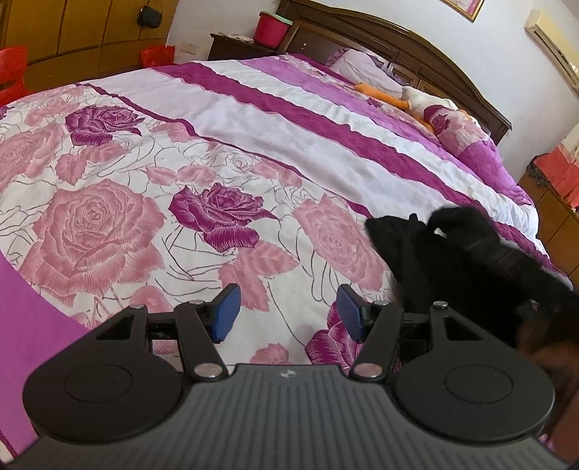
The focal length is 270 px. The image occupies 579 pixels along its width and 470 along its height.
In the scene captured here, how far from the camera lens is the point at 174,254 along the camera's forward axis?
0.184m

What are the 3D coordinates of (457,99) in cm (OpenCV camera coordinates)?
(132.4, -100.9, 165.9)

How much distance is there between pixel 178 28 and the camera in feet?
5.776

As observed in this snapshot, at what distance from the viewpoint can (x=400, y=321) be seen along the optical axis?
0.085m

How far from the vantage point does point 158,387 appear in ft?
0.162

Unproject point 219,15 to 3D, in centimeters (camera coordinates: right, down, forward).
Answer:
(-57.8, -174.4, 166.6)

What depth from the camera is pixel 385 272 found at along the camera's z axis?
0.876 ft

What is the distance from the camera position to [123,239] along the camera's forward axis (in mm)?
175

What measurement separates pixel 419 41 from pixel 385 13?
0.327m

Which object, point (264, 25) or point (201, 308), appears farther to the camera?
point (264, 25)

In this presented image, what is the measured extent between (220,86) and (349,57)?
4.693 ft

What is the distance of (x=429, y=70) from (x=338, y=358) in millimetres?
2172

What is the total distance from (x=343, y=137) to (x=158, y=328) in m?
0.538

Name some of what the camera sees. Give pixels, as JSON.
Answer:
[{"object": "bed", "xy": [289, 119]}]

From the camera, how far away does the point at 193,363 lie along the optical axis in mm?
62

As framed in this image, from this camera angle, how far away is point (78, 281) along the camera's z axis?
137mm

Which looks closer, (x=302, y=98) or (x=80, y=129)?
(x=80, y=129)

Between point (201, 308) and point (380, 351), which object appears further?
point (201, 308)
